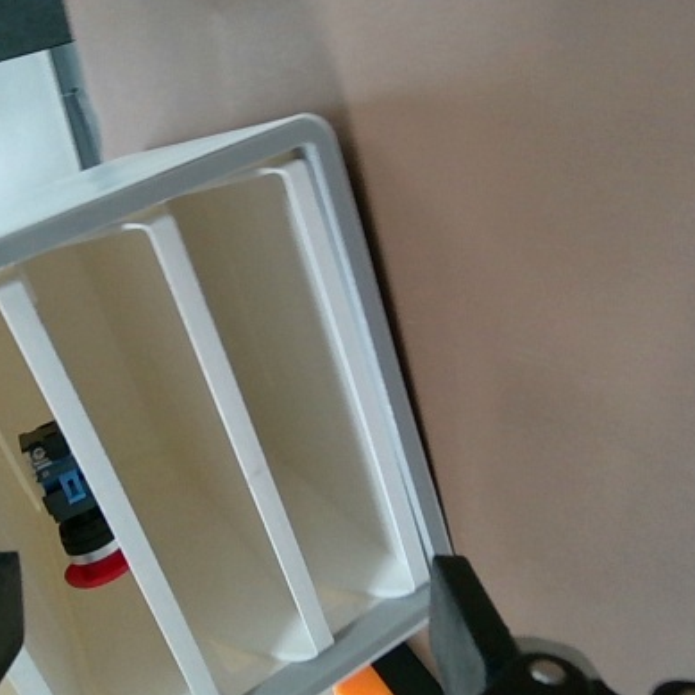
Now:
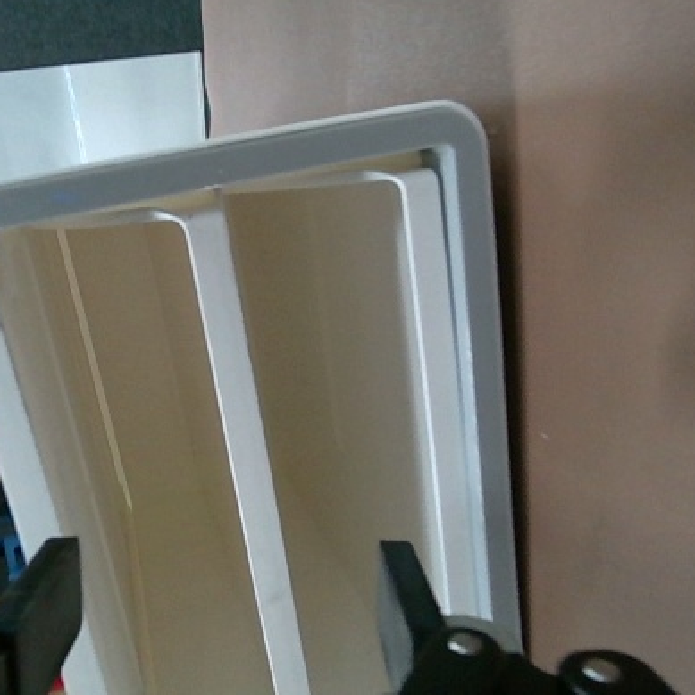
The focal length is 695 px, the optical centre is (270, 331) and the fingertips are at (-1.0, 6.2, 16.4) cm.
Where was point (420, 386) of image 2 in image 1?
[331, 328]
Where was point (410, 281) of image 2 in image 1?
[305, 244]
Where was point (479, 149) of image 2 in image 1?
[332, 144]
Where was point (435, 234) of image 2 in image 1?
[314, 206]
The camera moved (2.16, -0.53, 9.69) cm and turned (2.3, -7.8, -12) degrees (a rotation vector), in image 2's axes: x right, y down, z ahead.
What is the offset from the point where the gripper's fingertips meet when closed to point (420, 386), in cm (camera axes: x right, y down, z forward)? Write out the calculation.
Same point in image 1: (331, 328)
Lens distortion: small
With the camera's turn undone = (331, 328) rotated by (-2.3, 7.8, 12) degrees = (424, 379)
Disparity in y = 379 - 386 = -7 px, too small to triangulate
Estimated depth ≈ 23.3 cm
Right of the camera = (x - centre x) · depth / focal length = (420 - 270) · 23.3 / 695 = 5.0 cm
Down from the camera = (y - centre y) · depth / focal length = (386 - 331) · 23.3 / 695 = 1.8 cm
From the fingertips = (right, down, depth) - fingertips = (5.0, 1.8, 23.3) - (-1.0, 6.2, 16.4) = (6.0, -4.4, 6.9) cm
Between the fingers? no
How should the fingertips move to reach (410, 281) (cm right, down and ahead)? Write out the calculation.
Same point in image 1: (305, 244)
Lens distortion: small
With the camera's turn undone = (305, 244) rotated by (-2.3, 7.8, 12) degrees = (415, 290)
Disparity in y = 290 - 281 = 9 px, too small to triangulate
Estimated depth ≈ 22.3 cm
Right of the camera = (x - centre x) · depth / focal length = (410 - 270) · 22.3 / 695 = 4.5 cm
Down from the camera = (y - centre y) · depth / focal length = (281 - 331) · 22.3 / 695 = -1.6 cm
From the fingertips = (right, down, depth) - fingertips = (4.5, -1.6, 22.3) - (-1.0, 6.2, 16.4) = (5.5, -7.8, 5.9) cm
Between the fingers? no
